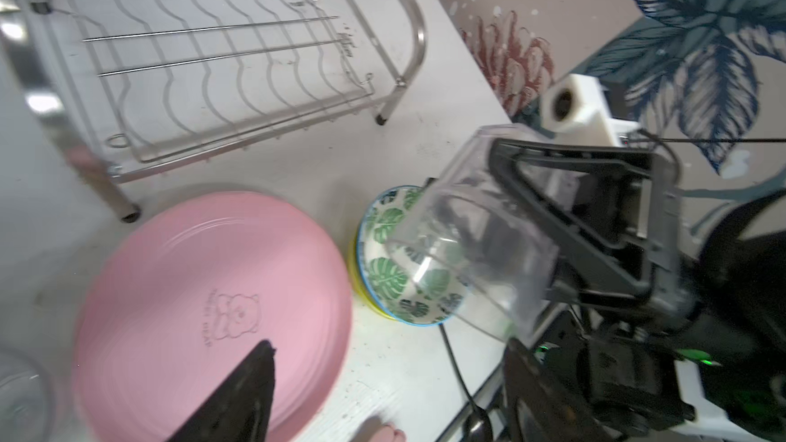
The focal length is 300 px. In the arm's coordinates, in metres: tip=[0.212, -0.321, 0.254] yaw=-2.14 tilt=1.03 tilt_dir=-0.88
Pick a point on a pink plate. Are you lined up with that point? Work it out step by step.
Pink plate: at (199, 288)
Spot straight below the gripper: (268, 353)
Gap right in the picture ≈ -0.068 m
Gap up in the picture ≈ 0.047 m
Picture right, in the arm's axes = (cos(yaw), sin(yaw)) = (cos(-2.14), sin(-2.14)) = (-0.539, -0.842)
Picture up, in the arm's axes = (-sin(yaw), cos(yaw)) = (0.842, -0.539)
Move = gap right × picture right + gap up × picture up = -0.068 × (-0.539, -0.842) + 0.047 × (0.842, -0.539) = (0.076, 0.032) m
Goal = tip + move = (0.212, -0.321) + (0.076, 0.032) = (0.288, -0.289) m
Length of the move = √(0.076² + 0.032²) = 0.082 m
Lined up (within 0.02 m)? 0.082 ≥ 0.02, so no
